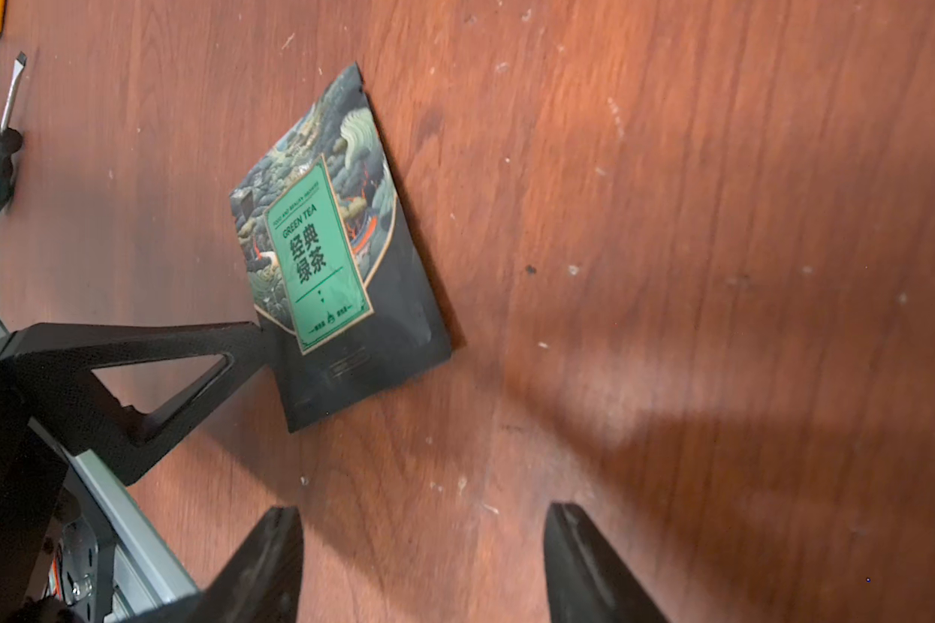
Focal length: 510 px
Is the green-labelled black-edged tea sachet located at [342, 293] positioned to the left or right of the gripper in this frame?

left

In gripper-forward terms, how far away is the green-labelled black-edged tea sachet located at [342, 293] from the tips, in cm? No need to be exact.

7

